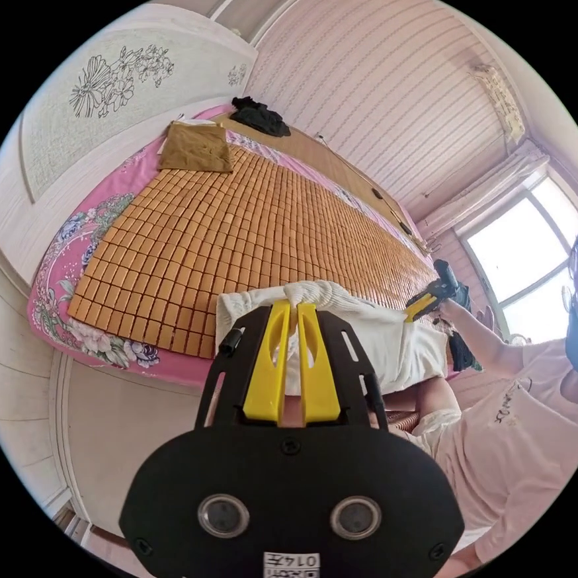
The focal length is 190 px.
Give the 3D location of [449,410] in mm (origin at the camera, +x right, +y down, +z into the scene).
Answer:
(616, 459, 451)

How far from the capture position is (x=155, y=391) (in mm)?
585

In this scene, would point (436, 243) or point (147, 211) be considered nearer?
point (147, 211)

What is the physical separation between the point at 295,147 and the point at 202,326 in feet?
4.259

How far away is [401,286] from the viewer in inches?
34.81

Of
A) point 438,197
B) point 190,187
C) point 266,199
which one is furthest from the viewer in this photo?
point 438,197

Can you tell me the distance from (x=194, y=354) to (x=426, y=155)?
257.0 cm

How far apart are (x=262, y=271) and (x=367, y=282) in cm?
43.7

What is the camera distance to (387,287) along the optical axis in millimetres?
776

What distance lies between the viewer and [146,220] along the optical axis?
33.9 cm

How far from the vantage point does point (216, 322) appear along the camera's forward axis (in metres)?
0.312

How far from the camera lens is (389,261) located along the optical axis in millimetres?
924

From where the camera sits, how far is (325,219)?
73.0 centimetres

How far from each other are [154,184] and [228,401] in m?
0.583

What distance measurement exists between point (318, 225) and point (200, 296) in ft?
1.675

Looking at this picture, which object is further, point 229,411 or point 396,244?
point 396,244

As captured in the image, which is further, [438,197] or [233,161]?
[438,197]

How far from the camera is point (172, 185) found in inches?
16.51

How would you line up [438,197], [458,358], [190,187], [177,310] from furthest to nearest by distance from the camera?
[438,197] > [458,358] > [190,187] > [177,310]

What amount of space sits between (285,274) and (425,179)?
235.7cm

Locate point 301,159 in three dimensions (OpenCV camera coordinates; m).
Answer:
(0.066, -0.800, 0.994)

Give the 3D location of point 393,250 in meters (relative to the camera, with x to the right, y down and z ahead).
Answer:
(0.647, -0.248, 1.037)

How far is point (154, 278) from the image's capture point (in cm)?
29.9
